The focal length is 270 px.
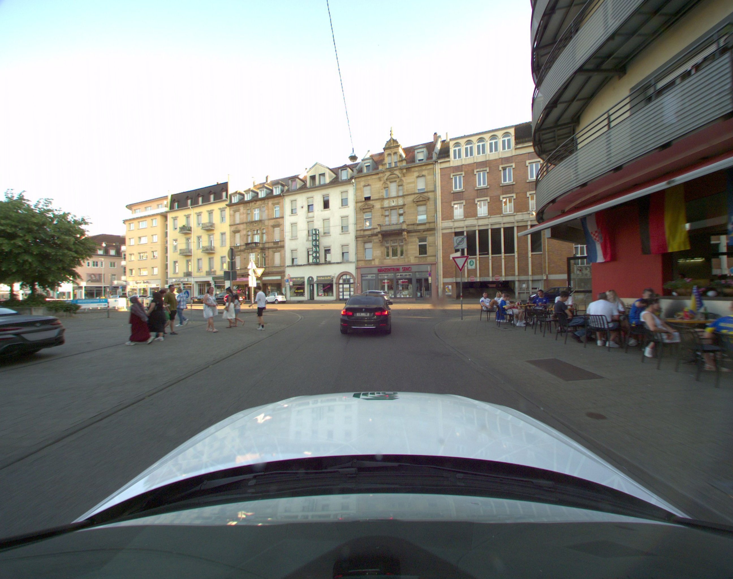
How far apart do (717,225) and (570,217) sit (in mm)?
2437

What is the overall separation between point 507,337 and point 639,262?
3665 millimetres

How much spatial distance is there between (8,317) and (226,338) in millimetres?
4770

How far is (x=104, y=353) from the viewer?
7329mm

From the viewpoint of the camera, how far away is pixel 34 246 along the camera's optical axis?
1520cm

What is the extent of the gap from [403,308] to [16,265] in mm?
22294

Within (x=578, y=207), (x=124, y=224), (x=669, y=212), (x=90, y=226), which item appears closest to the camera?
(x=578, y=207)

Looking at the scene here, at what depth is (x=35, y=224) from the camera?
15350 millimetres

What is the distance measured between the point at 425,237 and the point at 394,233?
398cm

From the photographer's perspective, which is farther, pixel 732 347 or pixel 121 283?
pixel 121 283

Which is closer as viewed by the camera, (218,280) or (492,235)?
(492,235)

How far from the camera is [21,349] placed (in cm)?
612

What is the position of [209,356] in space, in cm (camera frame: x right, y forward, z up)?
(-413, 698, -172)

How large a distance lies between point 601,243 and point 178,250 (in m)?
59.9

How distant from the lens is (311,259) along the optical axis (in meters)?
40.3

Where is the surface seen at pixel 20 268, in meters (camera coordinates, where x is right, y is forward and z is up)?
(-19.00, 14.84, 1.02)

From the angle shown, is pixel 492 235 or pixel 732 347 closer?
pixel 732 347

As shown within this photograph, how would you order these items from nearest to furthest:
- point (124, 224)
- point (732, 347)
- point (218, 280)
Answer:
1. point (732, 347)
2. point (218, 280)
3. point (124, 224)

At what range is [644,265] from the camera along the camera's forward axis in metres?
6.86

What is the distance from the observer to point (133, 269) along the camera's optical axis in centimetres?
5556

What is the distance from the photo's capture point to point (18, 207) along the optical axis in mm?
15732

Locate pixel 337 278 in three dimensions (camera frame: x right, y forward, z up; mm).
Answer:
(-4740, 37864, 1294)

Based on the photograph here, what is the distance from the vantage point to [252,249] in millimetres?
42288
